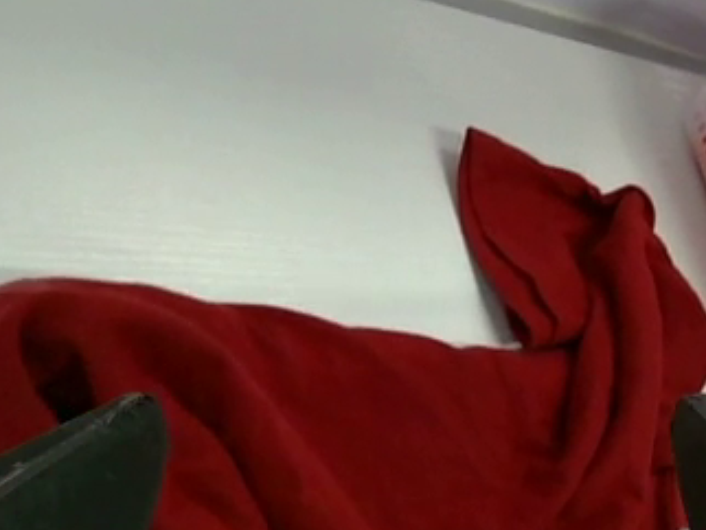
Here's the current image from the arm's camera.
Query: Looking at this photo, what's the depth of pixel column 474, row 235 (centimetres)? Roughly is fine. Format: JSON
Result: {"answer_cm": 47}
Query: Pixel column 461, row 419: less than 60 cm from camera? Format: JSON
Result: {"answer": true}
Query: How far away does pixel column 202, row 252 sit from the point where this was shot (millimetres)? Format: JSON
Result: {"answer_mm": 375}
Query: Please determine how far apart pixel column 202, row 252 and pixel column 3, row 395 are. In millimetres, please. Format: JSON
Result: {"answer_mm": 162}
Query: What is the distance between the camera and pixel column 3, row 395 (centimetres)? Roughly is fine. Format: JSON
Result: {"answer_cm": 22}
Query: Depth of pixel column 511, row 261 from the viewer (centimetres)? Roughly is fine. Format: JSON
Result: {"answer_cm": 46}
